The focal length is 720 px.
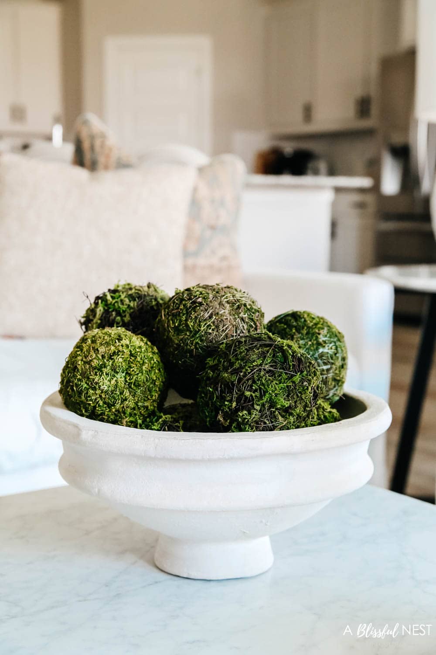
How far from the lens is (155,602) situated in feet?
1.94

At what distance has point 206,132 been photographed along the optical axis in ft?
21.9

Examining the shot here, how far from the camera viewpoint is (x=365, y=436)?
1.84 feet

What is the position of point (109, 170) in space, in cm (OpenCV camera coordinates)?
(-29, -42, 192)

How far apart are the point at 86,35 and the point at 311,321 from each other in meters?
6.60

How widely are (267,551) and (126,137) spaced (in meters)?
6.49

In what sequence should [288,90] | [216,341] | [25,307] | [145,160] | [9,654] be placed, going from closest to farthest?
[9,654], [216,341], [25,307], [145,160], [288,90]

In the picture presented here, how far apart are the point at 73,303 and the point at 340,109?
4938 millimetres

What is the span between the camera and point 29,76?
711 cm

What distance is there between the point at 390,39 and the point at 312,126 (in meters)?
0.99

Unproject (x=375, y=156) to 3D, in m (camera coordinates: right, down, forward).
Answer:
(1.30, -1.41, 5.93)

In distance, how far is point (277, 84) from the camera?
662 centimetres

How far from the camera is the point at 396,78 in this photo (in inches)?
215

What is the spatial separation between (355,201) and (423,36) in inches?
172

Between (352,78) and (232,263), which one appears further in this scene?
(352,78)

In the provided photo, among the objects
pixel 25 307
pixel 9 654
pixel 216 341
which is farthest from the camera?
pixel 25 307

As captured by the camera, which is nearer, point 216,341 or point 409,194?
point 216,341

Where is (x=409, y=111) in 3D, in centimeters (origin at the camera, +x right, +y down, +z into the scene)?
(143, -162, 541)

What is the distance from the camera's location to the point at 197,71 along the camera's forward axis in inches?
261

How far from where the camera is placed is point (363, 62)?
5918 millimetres

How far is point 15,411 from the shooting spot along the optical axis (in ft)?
4.32

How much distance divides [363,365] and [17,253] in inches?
34.6

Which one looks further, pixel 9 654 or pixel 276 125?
pixel 276 125
